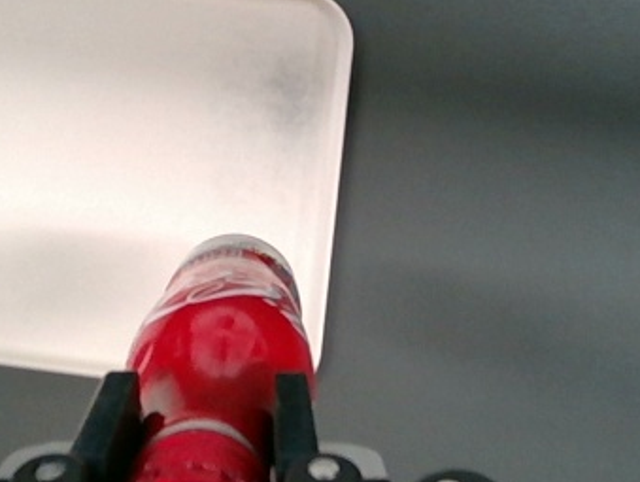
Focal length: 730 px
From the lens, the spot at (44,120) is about 47.0 centimetres away.
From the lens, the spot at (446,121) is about 48.0 centimetres away.
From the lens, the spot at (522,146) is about 48.4 centimetres away.
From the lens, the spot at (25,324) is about 49.0 centimetres away.
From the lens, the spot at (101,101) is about 47.0 centimetres away.
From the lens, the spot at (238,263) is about 23.4 centimetres away.
